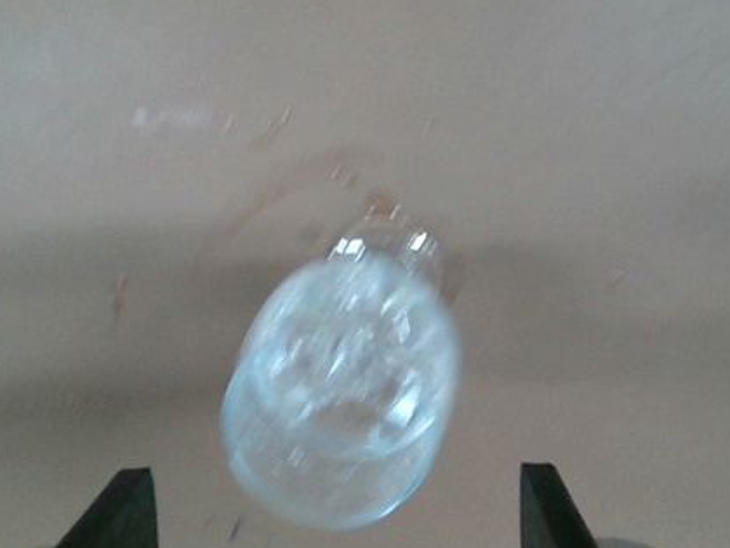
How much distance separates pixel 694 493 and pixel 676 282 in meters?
0.130

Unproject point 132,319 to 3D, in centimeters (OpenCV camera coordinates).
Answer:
(-14.1, 2.7, 41.5)

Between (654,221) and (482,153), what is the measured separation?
103 millimetres

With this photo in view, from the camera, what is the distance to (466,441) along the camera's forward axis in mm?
408

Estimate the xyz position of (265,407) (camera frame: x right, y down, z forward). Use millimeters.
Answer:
(-35, 47, 242)

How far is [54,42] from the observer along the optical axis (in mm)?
381

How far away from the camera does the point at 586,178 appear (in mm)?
365

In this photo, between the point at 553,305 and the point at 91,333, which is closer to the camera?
the point at 553,305

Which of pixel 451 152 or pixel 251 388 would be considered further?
pixel 451 152

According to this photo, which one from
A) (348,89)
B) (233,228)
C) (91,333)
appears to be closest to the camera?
(348,89)

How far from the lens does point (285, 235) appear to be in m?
0.392

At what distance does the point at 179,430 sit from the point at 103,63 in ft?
0.739

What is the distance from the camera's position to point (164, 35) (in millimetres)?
374

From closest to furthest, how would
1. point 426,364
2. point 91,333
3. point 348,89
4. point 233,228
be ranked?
point 426,364 < point 348,89 < point 233,228 < point 91,333

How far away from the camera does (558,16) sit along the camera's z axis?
1.140 ft

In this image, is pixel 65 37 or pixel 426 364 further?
pixel 65 37

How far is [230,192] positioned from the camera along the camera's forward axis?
0.390 m

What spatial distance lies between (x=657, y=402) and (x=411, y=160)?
0.201m

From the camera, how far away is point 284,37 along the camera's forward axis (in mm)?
366

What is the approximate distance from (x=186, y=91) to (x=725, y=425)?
1.198ft

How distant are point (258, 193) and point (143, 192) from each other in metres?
0.069

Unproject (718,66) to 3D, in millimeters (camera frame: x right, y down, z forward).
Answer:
(188, -110, 344)

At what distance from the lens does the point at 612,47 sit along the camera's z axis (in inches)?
13.72
